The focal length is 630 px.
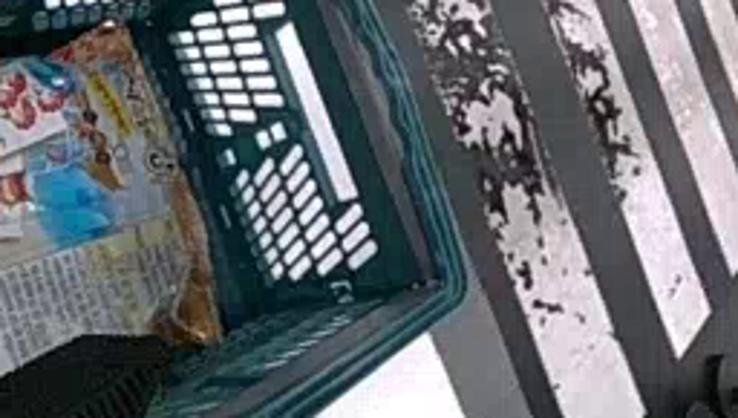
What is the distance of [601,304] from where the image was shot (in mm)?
1997

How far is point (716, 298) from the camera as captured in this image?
257.1 cm

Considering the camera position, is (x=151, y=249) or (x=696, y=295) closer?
(x=151, y=249)

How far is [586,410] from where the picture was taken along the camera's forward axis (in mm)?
1839

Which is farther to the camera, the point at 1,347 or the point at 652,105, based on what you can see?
the point at 652,105

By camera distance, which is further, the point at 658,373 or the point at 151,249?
the point at 658,373

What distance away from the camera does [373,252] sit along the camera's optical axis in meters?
0.288

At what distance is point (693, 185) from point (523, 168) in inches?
49.10

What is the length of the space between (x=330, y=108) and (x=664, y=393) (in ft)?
7.385

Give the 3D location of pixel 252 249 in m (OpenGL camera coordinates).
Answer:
(-0.066, -0.022, -0.365)

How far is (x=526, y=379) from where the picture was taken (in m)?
1.691

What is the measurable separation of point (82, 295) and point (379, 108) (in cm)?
14.9

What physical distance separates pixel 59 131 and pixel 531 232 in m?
1.682

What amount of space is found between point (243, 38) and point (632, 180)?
2270 millimetres

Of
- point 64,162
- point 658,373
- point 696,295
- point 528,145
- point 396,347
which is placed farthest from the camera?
point 696,295

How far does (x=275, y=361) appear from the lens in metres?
0.255

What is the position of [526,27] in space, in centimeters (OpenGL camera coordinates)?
(53.0, 61.2, -203.6)

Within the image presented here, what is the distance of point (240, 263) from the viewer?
0.366 m

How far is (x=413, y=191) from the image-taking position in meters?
0.258

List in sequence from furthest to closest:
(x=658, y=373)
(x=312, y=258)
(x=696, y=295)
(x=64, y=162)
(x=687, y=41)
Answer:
1. (x=687, y=41)
2. (x=696, y=295)
3. (x=658, y=373)
4. (x=312, y=258)
5. (x=64, y=162)

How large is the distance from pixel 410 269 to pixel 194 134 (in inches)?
6.55

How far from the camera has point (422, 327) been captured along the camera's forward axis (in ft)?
0.802

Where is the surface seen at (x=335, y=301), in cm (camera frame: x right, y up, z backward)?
(-1.6, -4.6, -32.0)
